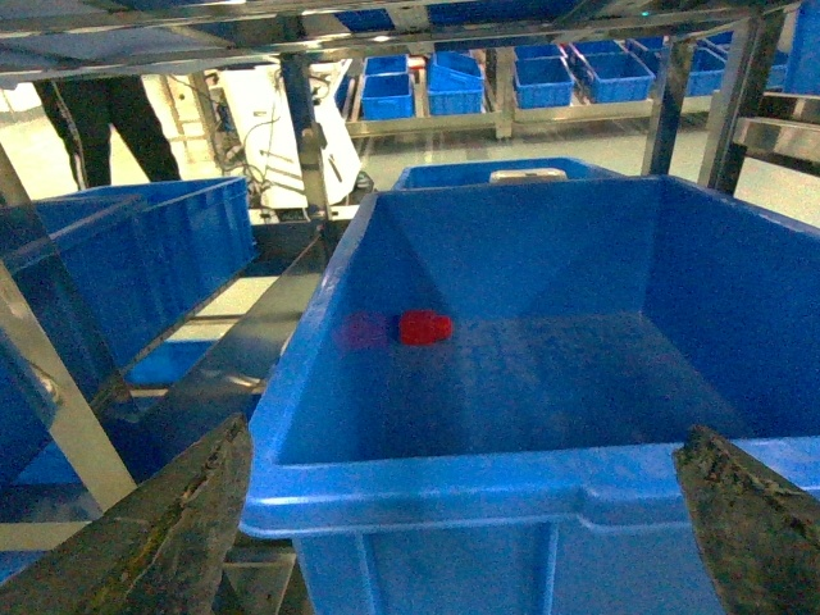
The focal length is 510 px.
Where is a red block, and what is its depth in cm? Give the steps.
Position in the image: (426, 327)
Edges: (423, 310), (426, 344)
Span in pixels = sqrt((426 - 423)^2 + (344 - 310)^2) = 34 px
Physical span: about 4.2 cm
Depth = focal length * physical span / span in pixels = 510 * 4.2 / 34 = 63.0 cm
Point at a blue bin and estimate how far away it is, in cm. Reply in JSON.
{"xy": [540, 487], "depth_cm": 16.2}
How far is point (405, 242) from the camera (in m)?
0.623
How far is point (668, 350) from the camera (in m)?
0.568
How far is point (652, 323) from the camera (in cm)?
62.2
